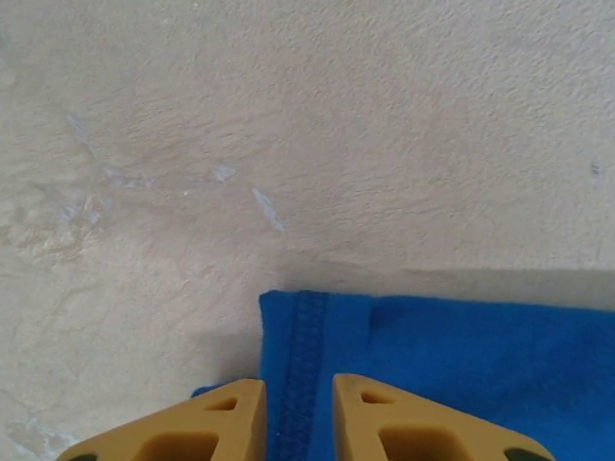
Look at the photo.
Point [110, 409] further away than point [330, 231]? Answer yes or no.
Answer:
Yes
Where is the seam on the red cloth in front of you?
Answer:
The cloth is blue, not red; its seam is near its left edge.
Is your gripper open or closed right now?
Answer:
The gripper is open, with a gap between its fingers.
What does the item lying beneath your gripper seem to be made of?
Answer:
It seems to be made of soft fabric.
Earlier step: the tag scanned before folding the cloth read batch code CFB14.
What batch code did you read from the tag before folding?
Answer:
CFB14
